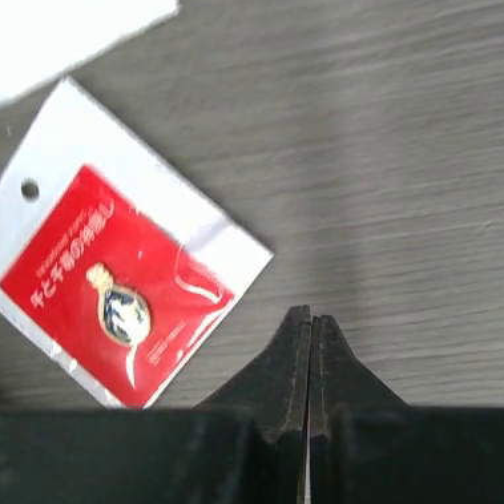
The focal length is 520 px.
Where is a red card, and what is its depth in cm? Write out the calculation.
Location: (133, 351)
Edges: (41, 225), (188, 357)
Span in pixels = sqrt((188 - 41)^2 + (357 - 225)^2) = 198 px
Physical span ≈ 8.2 cm
Distance from the camera = focal length * physical span / span in pixels = 520 * 8.2 / 198 = 21.5 cm
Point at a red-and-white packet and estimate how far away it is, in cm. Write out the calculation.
Location: (95, 248)
Edges: (4, 171), (202, 341)
Span in pixels = sqrt((202 - 4)^2 + (341 - 171)^2) = 261 px
Physical span ≈ 10.9 cm
Distance from the camera = focal length * physical span / span in pixels = 520 * 10.9 / 261 = 21.7 cm
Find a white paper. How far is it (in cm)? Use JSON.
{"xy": [0, 16], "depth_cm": 20.6}
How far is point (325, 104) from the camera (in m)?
0.192
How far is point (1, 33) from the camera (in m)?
0.207
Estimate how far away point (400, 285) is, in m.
0.193
